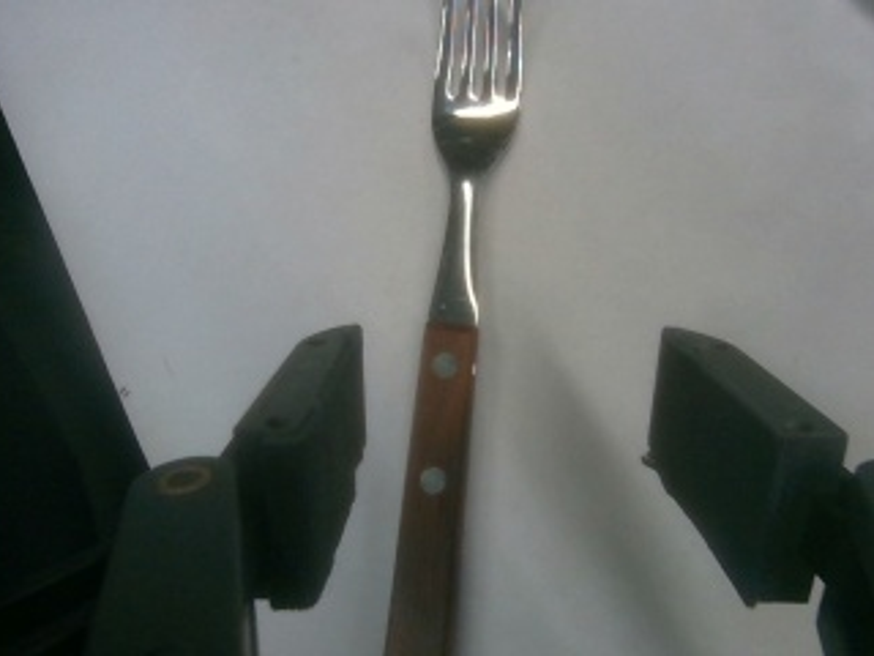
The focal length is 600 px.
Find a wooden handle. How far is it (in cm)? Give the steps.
Location: (421, 613)
Edge pixels: (404, 488), (463, 495)
Span in the image = sqrt((463 - 404)**2 + (495 - 488)**2) = 59 px
Physical span ~ 1.4 cm
Distance from the camera = focal length * physical span / span in the image = 600 * 1.4 / 59 = 14.2 cm
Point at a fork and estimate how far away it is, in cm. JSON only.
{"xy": [479, 58], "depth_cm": 16.6}
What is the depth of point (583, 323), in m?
0.149
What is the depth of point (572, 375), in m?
0.147
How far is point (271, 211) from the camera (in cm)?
16.6
